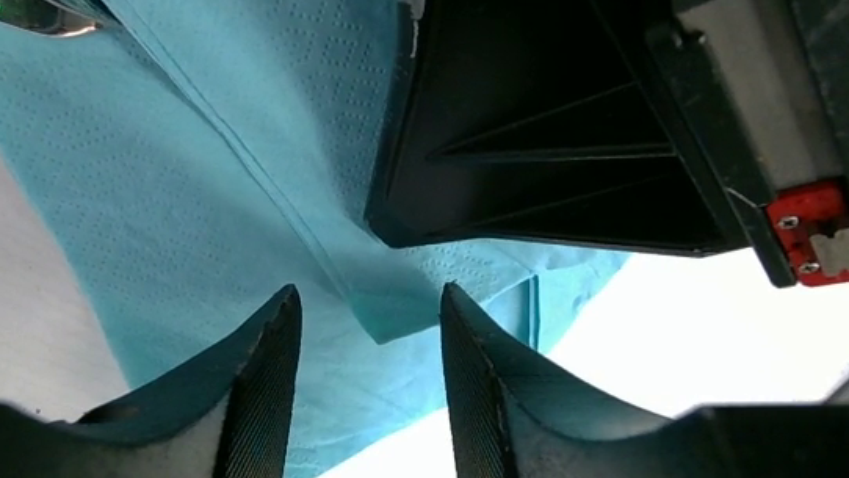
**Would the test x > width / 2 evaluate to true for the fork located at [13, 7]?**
no

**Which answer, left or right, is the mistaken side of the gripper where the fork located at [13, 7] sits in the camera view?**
right

